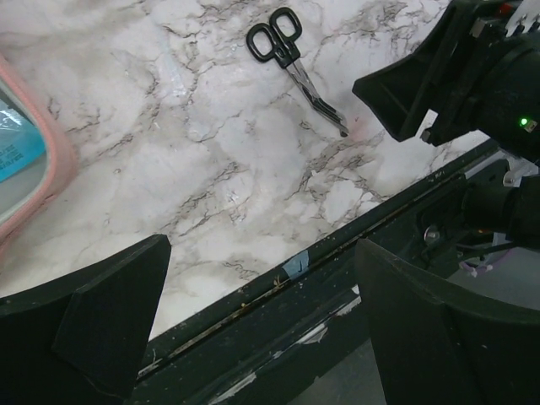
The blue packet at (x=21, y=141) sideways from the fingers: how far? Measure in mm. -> 159 mm left, approximately.
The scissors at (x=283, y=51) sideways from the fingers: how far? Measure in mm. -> 18 mm right, approximately.
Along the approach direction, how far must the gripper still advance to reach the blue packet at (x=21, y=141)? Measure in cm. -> That'd be 9.0 cm.
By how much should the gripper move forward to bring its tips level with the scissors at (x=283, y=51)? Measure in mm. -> The scissors at (x=283, y=51) is 242 mm ahead.
